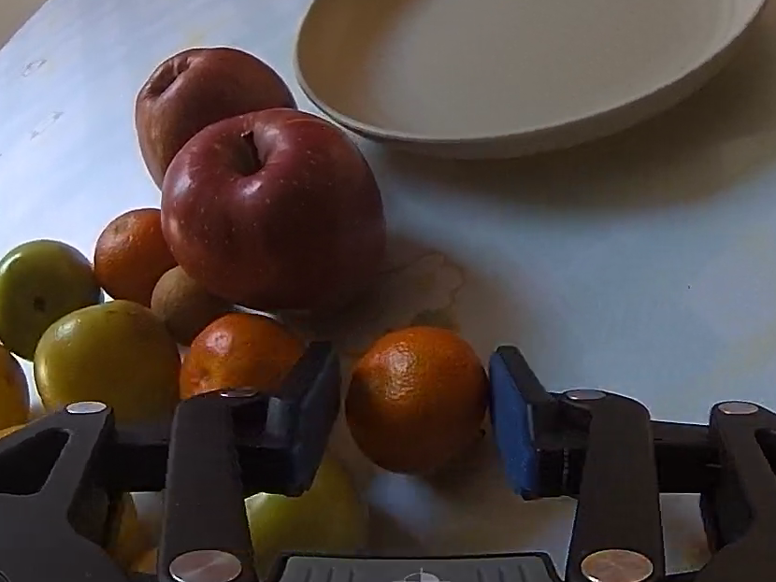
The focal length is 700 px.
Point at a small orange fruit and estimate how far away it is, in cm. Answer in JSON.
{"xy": [416, 396], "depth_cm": 12.9}
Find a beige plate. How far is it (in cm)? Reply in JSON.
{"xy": [540, 12], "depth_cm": 28.0}
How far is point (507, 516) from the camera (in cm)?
15.2
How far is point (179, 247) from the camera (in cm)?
18.8
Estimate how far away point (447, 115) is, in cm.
25.6
